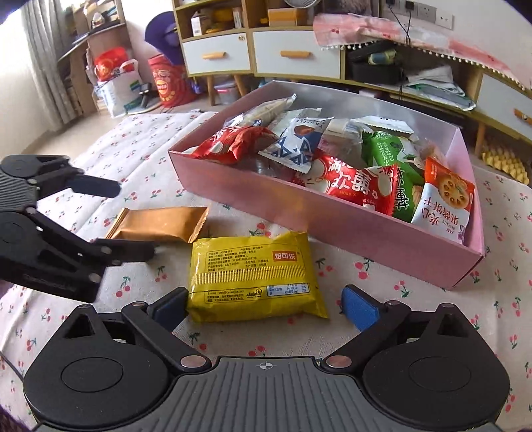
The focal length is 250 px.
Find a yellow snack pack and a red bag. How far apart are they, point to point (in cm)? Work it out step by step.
Yellow snack pack: pixel (253, 272), depth ≈ 14.3 cm
Red bag: pixel (170, 83), depth ≈ 117.2 cm
Offset in the image plane ≈ 102.3 cm
Depth offset = 117.2 − 14.3 = 102.9 cm
Total distance = √(offset in the image plane² + depth offset²) = √(102.3² + 102.9²) = 145.1 cm
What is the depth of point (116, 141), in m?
0.34
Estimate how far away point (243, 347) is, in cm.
13.5
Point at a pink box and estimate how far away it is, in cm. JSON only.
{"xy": [332, 226], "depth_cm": 16.1}
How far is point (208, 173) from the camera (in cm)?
18.7
